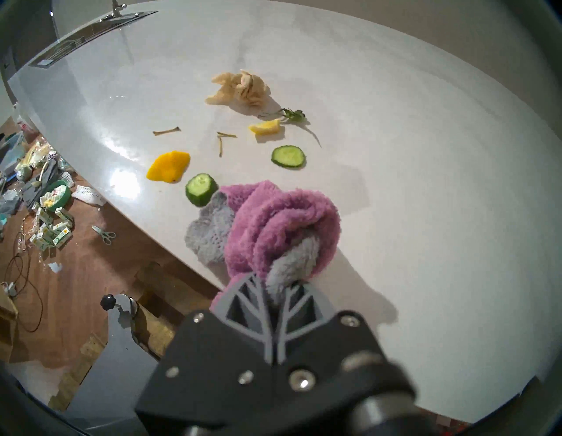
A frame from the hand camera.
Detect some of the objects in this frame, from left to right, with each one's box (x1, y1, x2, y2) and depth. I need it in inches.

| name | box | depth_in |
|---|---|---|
| scissors | [92, 225, 116, 245] | 41.3 |
| yellow pepper piece | [146, 151, 190, 183] | 7.1 |
| cucumber slice | [185, 173, 219, 207] | 6.6 |
| beige crumpled food scrap | [205, 70, 269, 107] | 8.8 |
| yellow pepper piece | [249, 119, 280, 135] | 8.4 |
| cucumber slice | [271, 145, 306, 168] | 7.8 |

